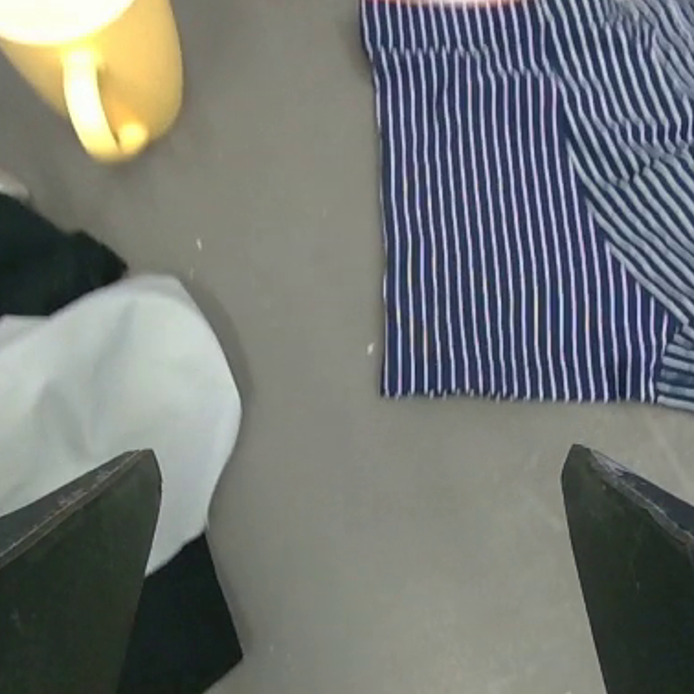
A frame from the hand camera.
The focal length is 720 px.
**After turning this image 90 degrees to the left, is the yellow mug in the top or bottom half? Return JSON.**
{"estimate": "bottom"}

**Should a centred tool travel away from or towards the right side of the frame to grab the yellow mug? Return JSON.**
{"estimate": "away from"}

